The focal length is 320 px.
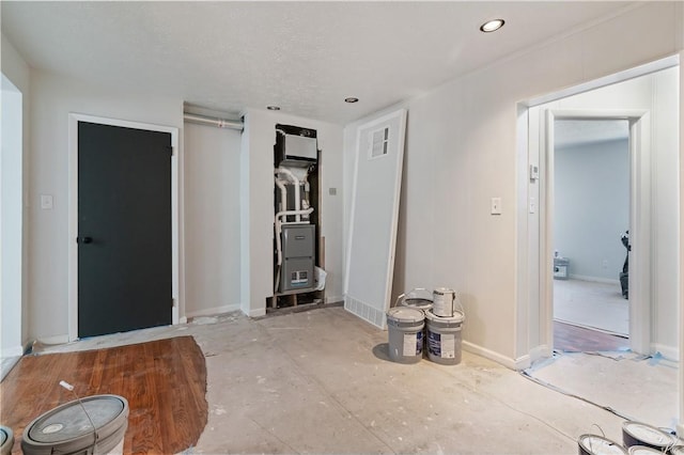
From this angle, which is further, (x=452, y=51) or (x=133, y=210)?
(x=133, y=210)

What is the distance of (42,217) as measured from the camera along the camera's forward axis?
2.85 metres

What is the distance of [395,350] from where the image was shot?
2576mm

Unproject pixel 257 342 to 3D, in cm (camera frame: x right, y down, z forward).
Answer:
(-79, 106, 297)

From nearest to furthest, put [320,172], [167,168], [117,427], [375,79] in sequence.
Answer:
1. [117,427]
2. [375,79]
3. [167,168]
4. [320,172]

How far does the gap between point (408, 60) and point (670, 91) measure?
222 cm

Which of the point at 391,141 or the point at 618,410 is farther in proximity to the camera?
the point at 391,141

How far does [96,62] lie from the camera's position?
2574mm

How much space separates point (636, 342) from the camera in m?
2.76

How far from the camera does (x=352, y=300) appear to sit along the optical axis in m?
3.92

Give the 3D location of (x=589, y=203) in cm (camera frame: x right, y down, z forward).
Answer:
(468, -45, 608)

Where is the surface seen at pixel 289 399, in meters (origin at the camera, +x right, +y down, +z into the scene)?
(-0.33, 1.09, 2.03)

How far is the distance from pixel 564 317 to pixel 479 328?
185cm

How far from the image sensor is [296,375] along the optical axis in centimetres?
234

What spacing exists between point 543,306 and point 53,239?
4.31 m

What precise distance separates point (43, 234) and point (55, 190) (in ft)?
1.32

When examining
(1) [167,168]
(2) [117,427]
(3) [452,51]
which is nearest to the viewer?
(2) [117,427]

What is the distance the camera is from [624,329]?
333 cm

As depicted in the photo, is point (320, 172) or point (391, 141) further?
point (320, 172)

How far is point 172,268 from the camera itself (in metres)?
3.43

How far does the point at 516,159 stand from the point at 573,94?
53 cm

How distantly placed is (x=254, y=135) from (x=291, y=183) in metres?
0.74

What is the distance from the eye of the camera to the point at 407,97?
334 centimetres
